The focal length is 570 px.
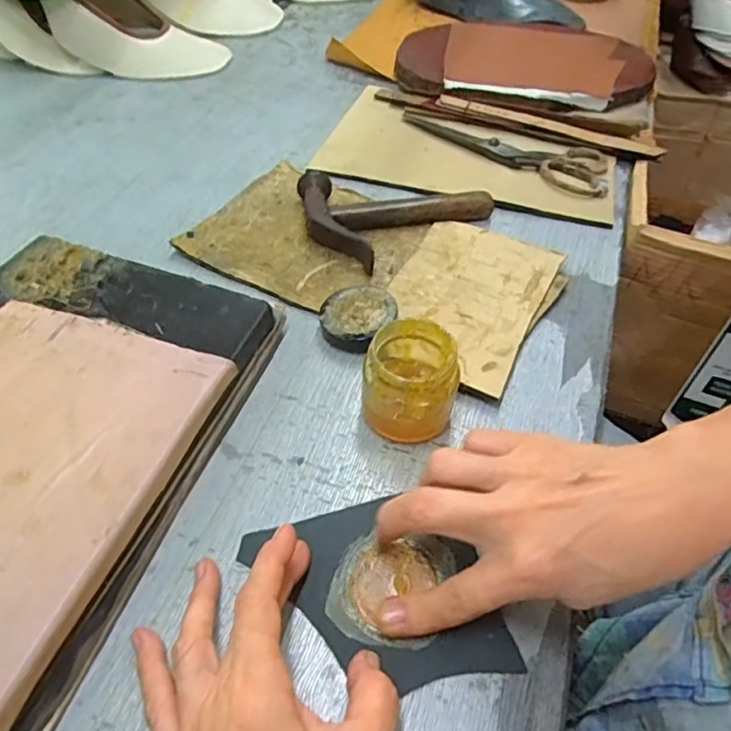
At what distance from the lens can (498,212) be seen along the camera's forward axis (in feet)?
1.759

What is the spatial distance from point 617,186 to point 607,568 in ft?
1.431

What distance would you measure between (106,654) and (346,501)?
5.86 inches

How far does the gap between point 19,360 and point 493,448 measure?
293 millimetres

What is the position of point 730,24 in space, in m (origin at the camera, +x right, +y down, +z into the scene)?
(0.714, -0.667, 1.116)

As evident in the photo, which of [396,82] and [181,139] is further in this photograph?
[396,82]

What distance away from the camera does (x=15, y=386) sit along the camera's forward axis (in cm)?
34.5

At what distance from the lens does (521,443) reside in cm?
29.4

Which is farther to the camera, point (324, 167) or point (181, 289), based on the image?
point (324, 167)

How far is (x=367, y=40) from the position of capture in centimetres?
80.1

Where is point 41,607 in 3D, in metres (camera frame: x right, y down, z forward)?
(-0.152, 0.113, 0.267)

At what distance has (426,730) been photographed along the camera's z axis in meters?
0.276

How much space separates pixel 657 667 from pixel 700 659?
1.33 inches

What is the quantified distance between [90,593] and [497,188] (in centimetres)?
46.6

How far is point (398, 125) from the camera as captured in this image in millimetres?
639

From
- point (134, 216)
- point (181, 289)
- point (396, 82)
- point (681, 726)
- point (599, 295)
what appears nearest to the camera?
point (681, 726)

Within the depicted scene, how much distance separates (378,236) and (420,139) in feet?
0.600

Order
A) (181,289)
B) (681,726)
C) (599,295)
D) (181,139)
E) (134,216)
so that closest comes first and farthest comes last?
(681,726)
(181,289)
(599,295)
(134,216)
(181,139)

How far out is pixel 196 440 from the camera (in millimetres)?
345

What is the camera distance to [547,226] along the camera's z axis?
529mm

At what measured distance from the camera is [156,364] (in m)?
0.363

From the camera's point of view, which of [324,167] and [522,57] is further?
[522,57]

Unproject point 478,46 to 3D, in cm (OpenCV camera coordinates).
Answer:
(14.8, -42.0, 75.2)
